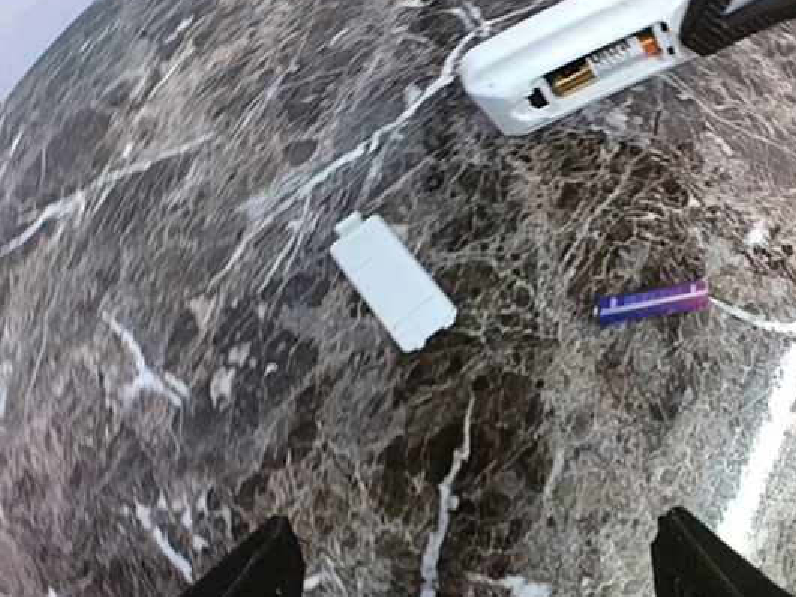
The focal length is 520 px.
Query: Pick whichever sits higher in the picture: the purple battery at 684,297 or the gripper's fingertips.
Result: the purple battery at 684,297
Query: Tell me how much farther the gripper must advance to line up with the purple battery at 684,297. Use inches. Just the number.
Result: 3.8
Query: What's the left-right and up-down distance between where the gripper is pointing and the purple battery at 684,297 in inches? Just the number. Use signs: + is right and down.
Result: [+3.0, -0.2]
